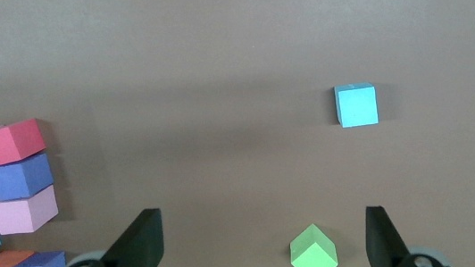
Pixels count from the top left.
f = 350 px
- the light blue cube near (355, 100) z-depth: 553 mm
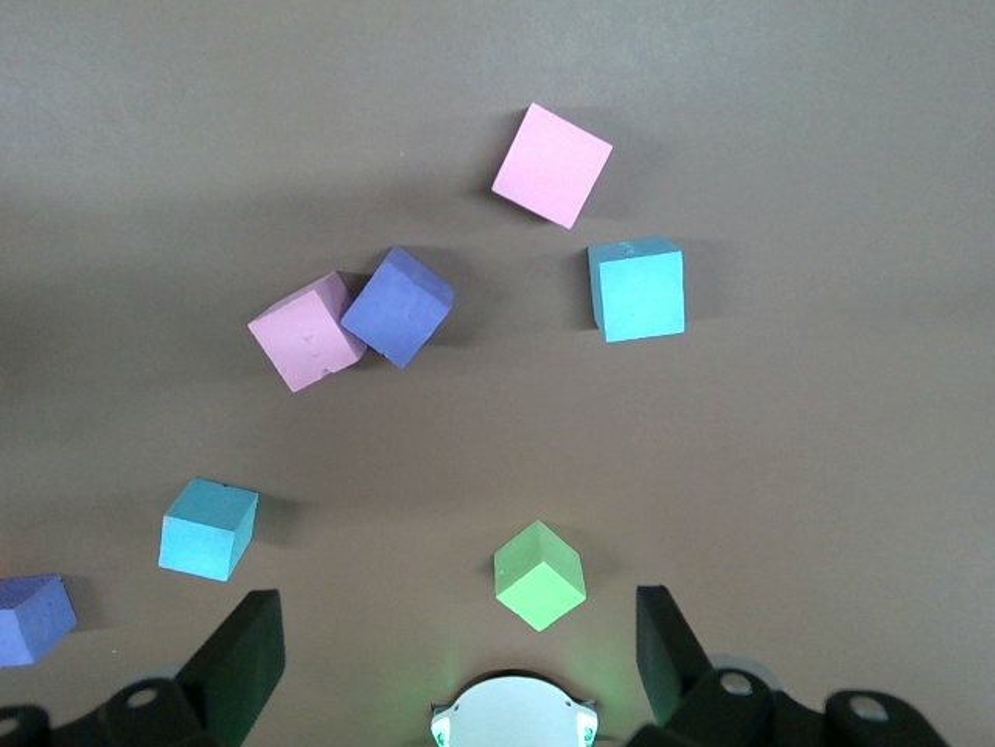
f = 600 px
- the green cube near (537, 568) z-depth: 531 mm
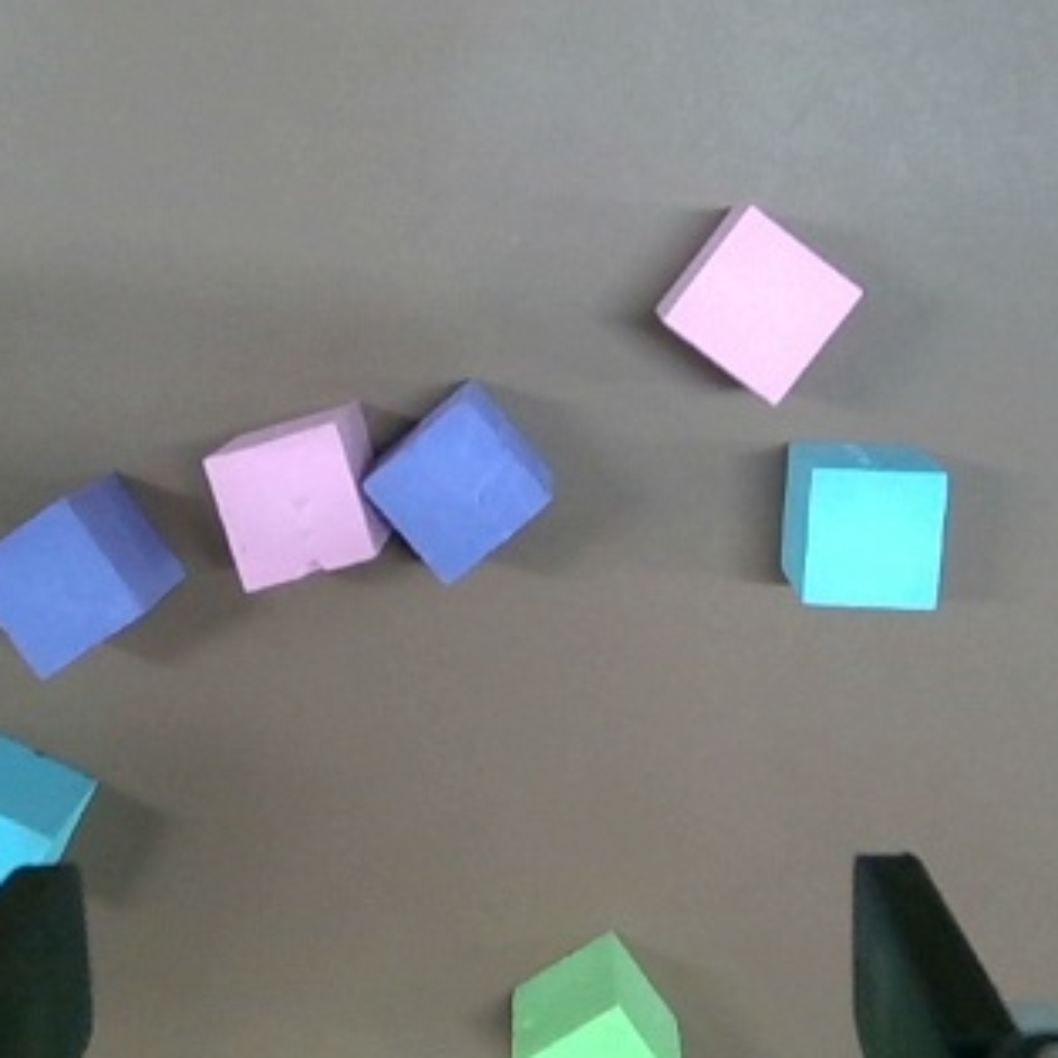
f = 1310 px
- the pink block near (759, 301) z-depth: 536 mm
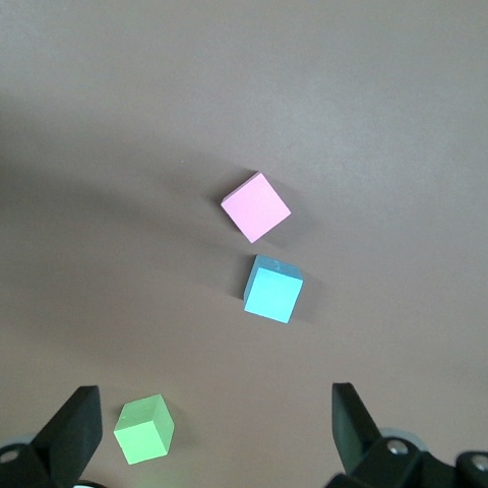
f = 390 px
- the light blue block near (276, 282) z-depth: 486 mm
